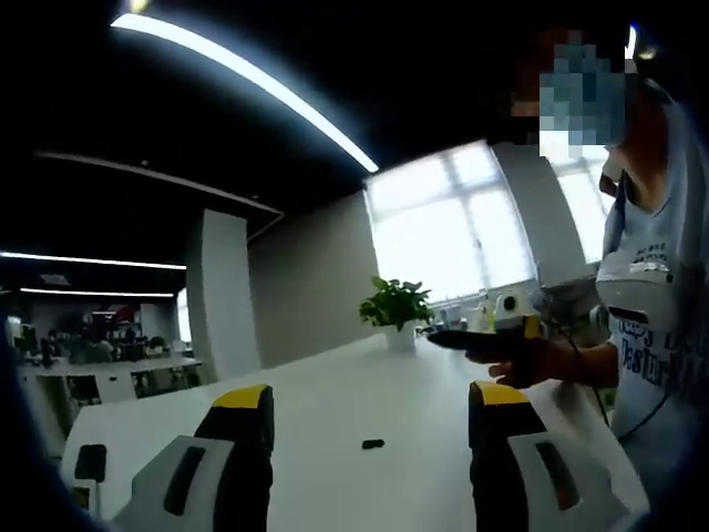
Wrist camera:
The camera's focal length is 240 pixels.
dist pixel x=421, y=177 to pixel x=415, y=303 (m) = 2.01
direct distance pixel x=379, y=180–pixel x=392, y=479 (m) = 3.00
pixel x=288, y=287 distance from pixel x=514, y=157 (m) = 3.36
pixel x=421, y=177 depth estimate (m) = 2.54
depth diff pixel x=379, y=180 - pixel x=514, y=157 (m) = 0.85
greater camera distance (pixel x=288, y=287, pixel x=392, y=479) = pixel x=288, y=287
depth order pixel x=360, y=261 vs pixel x=415, y=303 - farther = pixel x=360, y=261
